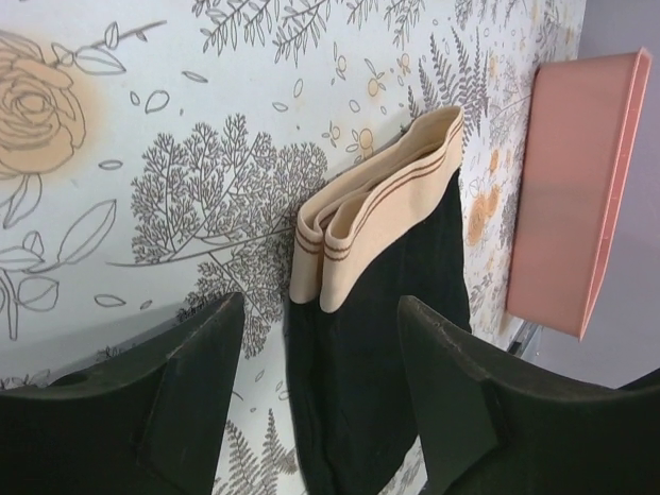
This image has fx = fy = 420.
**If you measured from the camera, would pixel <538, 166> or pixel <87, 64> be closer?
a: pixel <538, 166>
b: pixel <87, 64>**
b: pixel <87, 64>

